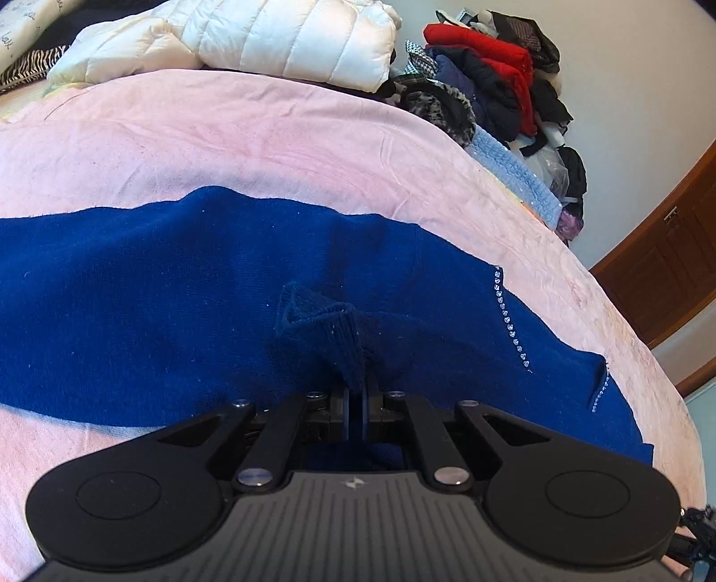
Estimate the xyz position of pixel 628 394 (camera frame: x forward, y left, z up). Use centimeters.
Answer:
(32.6, -37.2, -13.2)

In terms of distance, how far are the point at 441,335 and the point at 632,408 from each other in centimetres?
36.5

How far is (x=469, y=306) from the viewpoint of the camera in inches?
9.17

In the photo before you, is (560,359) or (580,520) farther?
(560,359)

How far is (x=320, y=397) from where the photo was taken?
0.11 metres

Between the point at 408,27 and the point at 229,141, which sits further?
the point at 408,27

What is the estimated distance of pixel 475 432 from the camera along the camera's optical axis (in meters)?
0.08

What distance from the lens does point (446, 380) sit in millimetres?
173

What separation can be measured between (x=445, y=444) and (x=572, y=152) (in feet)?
7.14

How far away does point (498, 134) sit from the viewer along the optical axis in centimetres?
128.6

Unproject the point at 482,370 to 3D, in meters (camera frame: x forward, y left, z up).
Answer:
(0.189, -0.078, -0.044)

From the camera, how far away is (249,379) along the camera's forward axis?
13.5 centimetres

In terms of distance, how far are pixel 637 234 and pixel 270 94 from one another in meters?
2.36

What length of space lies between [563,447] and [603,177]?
230.2cm

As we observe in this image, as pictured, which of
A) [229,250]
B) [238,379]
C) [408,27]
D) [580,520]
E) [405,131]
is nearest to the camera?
[580,520]

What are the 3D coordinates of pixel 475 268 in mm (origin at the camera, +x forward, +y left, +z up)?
(264, -101, 23)

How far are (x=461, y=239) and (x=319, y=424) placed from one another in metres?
0.23

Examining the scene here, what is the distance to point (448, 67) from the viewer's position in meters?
1.17

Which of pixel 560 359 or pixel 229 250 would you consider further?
pixel 560 359

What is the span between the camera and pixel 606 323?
40.5 centimetres

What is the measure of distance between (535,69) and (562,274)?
1.45 m

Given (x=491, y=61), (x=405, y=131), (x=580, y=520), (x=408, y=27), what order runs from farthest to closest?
1. (x=408, y=27)
2. (x=491, y=61)
3. (x=405, y=131)
4. (x=580, y=520)

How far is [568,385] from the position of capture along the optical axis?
247 millimetres
